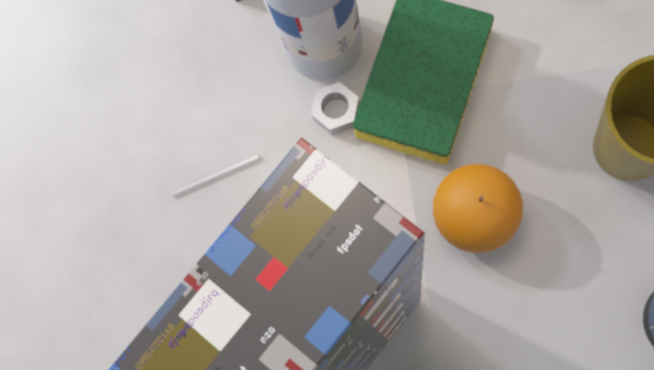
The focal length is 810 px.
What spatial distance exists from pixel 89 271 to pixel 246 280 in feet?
1.195

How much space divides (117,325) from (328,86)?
0.775 feet

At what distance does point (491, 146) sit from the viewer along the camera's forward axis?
23.54 inches

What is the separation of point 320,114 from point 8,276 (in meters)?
0.265

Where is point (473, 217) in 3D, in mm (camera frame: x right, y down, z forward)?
(96, 22, 532)

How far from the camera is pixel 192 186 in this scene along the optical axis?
612mm

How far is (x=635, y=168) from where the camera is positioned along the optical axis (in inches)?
20.65

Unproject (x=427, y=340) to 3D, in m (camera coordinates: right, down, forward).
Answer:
(0.071, 0.110, 0.573)

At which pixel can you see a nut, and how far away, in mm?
(332,95), 609 mm

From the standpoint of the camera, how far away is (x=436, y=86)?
0.582 meters

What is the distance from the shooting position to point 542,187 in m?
0.587

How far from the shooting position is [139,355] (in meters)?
0.278

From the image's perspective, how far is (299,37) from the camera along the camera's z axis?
0.544 meters

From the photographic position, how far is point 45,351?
60.1 cm
